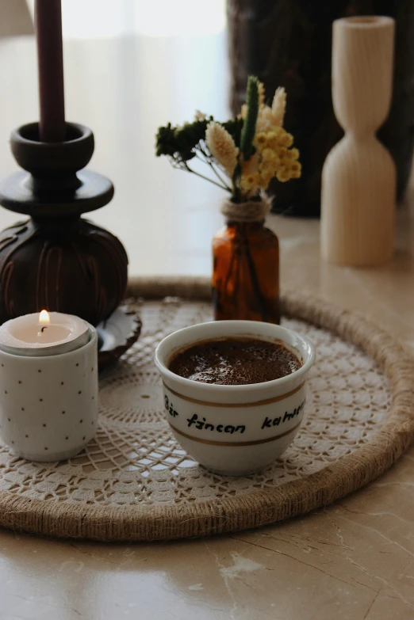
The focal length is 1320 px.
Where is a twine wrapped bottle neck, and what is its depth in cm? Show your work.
Position in the image: (246, 210)
Opposite edges: (221, 212), (270, 207)
Apparent size = √((270 - 221)² + (212 - 207)²) = 49 px
True size ≈ 2.6 cm
Depth = focal length · true size / apparent size = 1320 · 2.6 / 49 = 70.0 cm
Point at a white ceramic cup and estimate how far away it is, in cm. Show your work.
Position in the image: (235, 408)
Opposite edges: (220, 321), (246, 474)
Apparent size = √((246 - 220)² + (474 - 321)²) = 155 px
True size ≈ 7.3 cm
Depth = focal length · true size / apparent size = 1320 · 7.3 / 155 = 62.2 cm
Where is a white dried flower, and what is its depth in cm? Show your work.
Position in the image: (221, 146)
Opposite edges: (210, 122), (231, 176)
Apparent size = √((231 - 210)² + (176 - 122)²) = 58 px
True size ≈ 3.0 cm
Depth = focal length · true size / apparent size = 1320 · 3.0 / 58 = 68.3 cm
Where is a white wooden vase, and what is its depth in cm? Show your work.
Position in the image: (359, 147)
Opposite edges: (357, 264), (366, 17)
Apparent size = √((366 - 357)² + (264 - 17)²) = 247 px
True size ≈ 16.9 cm
Depth = focal length · true size / apparent size = 1320 · 16.9 / 247 = 90.3 cm
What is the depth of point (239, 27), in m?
0.99
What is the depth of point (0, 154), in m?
1.15
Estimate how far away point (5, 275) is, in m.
0.69
